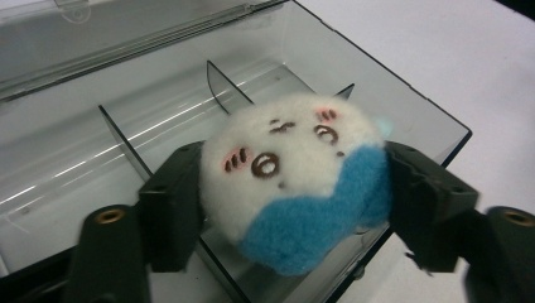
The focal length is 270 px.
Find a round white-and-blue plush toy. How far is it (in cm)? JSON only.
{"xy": [297, 179], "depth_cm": 6.7}
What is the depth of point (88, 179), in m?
0.128
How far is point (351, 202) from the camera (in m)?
0.070
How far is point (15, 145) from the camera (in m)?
0.114
